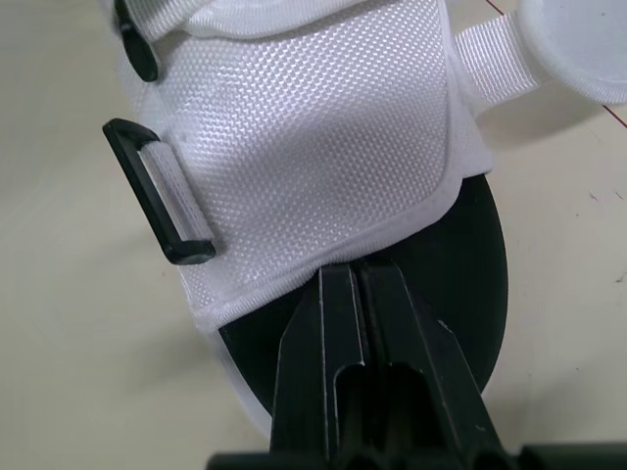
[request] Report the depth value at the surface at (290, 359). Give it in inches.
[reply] Its depth is about 2.5 inches.
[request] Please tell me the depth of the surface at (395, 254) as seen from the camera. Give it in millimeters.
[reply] 97 millimeters, roughly.
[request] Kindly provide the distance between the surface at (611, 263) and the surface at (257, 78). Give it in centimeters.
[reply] 13.2 centimeters or so.
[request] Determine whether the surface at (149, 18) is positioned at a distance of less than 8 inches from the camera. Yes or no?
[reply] Yes.
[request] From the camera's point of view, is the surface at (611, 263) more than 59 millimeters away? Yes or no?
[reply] Yes.
